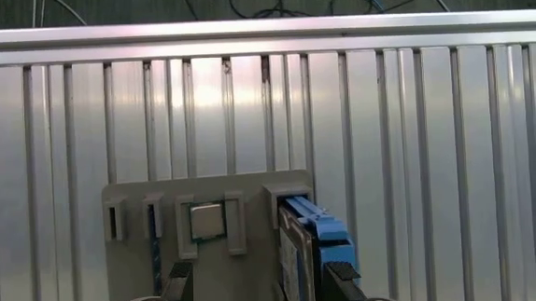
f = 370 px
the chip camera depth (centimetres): 35
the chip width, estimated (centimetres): 3
